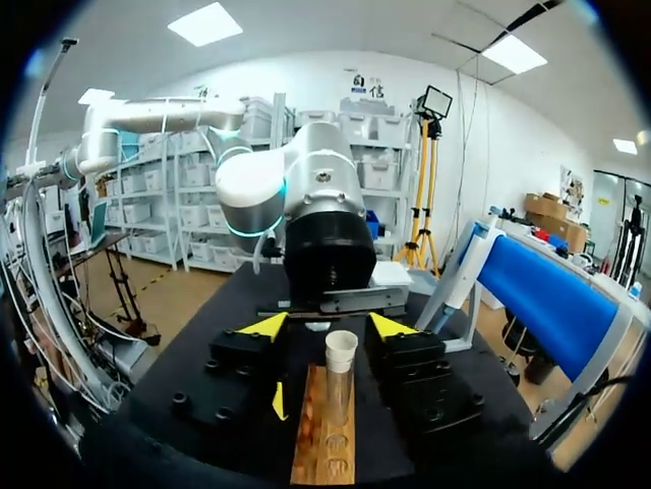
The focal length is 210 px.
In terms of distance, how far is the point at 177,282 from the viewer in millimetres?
1857

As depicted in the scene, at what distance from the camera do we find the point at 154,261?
2242 mm

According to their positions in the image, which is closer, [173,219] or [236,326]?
[236,326]

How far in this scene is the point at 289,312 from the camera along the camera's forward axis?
0.594 ft

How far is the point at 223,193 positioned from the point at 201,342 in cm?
31.6

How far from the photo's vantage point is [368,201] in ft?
7.52

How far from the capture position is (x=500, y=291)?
7.34 inches

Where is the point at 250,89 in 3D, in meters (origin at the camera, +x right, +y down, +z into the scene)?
(-0.937, -1.767, 1.973)

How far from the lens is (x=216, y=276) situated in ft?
6.87

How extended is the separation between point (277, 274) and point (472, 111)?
9.349 ft

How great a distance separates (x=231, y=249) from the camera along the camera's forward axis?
1984mm

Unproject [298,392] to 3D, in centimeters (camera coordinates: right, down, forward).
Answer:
(-5.0, 24.9, 27.9)

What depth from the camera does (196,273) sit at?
2092 millimetres

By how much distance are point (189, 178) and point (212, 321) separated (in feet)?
6.75

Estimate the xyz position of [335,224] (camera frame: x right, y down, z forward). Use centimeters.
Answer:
(0.4, -0.9, 13.9)

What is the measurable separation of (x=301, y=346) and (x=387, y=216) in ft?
6.91

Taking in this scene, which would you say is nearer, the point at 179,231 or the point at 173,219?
the point at 179,231

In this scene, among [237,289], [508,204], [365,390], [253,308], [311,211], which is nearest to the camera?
[311,211]

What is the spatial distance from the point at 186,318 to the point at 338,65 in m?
2.93

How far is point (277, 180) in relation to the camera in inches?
10.83

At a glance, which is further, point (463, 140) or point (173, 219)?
point (173, 219)

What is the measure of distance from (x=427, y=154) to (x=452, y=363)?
2.25m

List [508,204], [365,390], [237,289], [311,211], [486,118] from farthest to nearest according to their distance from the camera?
[508,204] → [486,118] → [237,289] → [365,390] → [311,211]
